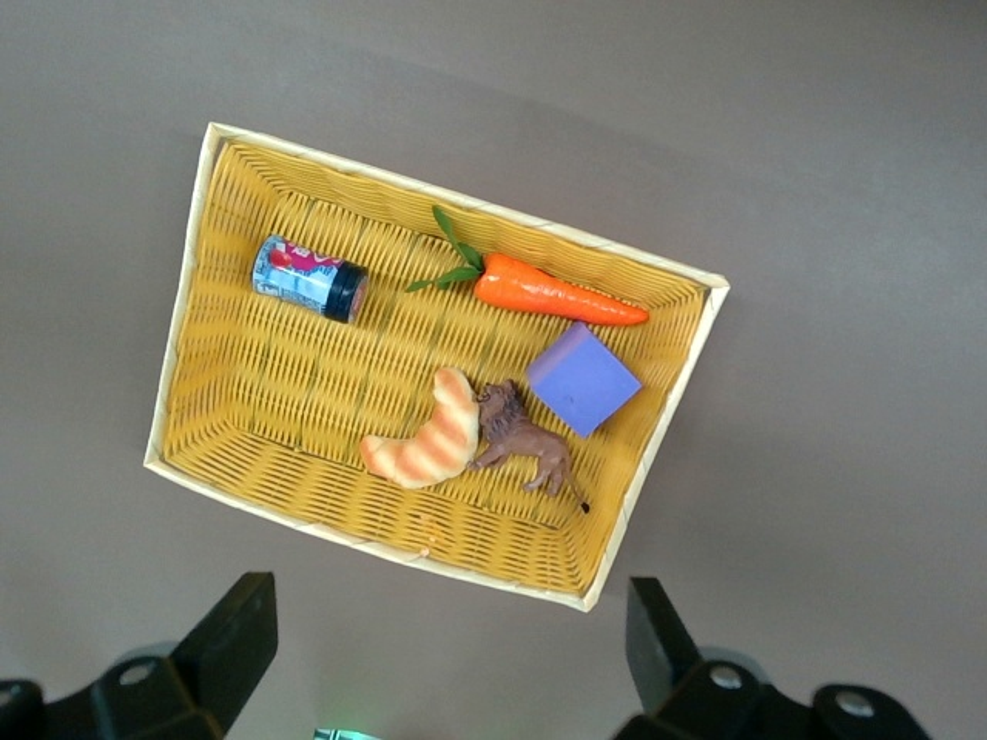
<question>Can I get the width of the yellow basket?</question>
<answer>About 37.9 cm.</answer>
